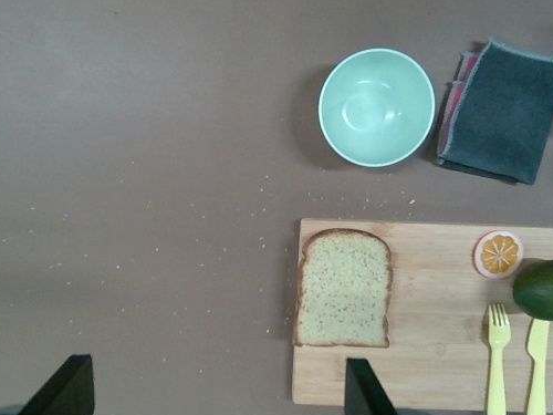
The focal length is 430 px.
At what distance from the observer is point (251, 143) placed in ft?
1.649

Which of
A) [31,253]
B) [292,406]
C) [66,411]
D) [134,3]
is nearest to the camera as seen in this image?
[66,411]

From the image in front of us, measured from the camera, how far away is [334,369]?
1.753 feet

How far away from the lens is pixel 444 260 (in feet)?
1.690

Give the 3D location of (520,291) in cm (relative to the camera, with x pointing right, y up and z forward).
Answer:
(27.3, -9.5, 49.3)

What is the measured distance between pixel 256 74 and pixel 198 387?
0.399 meters

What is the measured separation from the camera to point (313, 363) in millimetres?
533

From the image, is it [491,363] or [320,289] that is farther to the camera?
[491,363]

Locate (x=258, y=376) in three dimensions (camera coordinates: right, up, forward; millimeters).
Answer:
(-24, -219, 549)

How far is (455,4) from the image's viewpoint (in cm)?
48.6

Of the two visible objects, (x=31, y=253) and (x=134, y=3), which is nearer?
(x=134, y=3)

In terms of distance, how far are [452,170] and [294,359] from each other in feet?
0.973

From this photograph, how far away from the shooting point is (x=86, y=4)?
47.3cm

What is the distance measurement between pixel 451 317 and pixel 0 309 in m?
0.566

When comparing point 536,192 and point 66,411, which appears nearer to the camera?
point 66,411

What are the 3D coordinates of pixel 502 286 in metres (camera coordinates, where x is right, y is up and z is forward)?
(0.269, -0.094, 0.522)

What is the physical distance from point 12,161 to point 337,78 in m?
0.394

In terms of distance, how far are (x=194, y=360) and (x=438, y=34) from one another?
48.7cm

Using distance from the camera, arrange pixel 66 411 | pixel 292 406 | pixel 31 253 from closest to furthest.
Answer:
pixel 66 411, pixel 31 253, pixel 292 406

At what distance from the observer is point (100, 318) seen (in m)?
0.530

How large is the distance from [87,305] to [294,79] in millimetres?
378

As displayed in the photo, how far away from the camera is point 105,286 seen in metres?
0.524

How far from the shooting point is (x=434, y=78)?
49.7 cm
